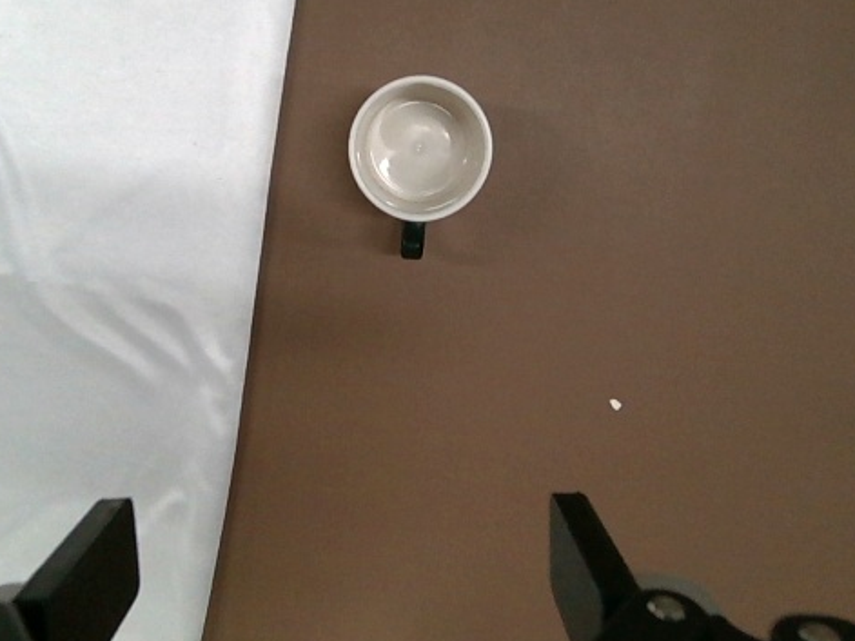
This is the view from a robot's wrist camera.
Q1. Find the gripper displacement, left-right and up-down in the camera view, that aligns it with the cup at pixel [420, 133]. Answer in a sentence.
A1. In the wrist camera view, aligning the jaws with the cup at pixel [420, 133] takes a move of 3.7 cm to the right and 10.5 cm up.

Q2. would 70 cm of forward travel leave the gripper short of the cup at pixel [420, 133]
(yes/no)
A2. no

